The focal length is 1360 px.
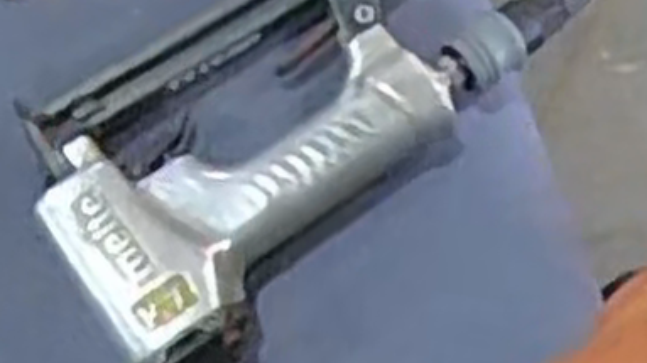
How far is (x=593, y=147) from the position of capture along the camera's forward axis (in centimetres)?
137.9

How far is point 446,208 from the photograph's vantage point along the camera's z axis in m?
0.588

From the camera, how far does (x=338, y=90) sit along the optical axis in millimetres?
591

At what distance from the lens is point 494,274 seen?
0.586 metres

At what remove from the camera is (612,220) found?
4.418ft

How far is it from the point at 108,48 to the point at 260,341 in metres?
0.146

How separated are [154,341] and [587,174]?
912 millimetres

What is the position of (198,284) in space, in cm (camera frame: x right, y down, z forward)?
(-4.8, 4.0, 52.4)

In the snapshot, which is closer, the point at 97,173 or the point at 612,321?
the point at 612,321

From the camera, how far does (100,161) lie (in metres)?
0.540

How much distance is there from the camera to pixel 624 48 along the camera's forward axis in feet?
4.651

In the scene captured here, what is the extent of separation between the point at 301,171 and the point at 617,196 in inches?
33.79

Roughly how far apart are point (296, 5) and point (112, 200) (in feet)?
0.404

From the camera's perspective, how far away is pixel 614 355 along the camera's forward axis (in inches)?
12.32

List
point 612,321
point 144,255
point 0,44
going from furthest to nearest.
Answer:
point 0,44, point 144,255, point 612,321

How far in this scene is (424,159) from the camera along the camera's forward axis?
1.932 ft

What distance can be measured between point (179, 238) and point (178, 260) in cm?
1.1

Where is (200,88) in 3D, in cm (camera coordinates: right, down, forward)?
(-5.3, -4.0, 58.1)

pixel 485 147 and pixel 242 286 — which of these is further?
pixel 485 147

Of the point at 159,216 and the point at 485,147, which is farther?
the point at 485,147

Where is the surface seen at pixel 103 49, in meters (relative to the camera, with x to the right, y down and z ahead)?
(-0.096, -0.058, 0.590)

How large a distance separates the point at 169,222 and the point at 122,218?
0.019 metres

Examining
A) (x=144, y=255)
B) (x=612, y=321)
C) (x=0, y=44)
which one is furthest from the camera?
(x=0, y=44)
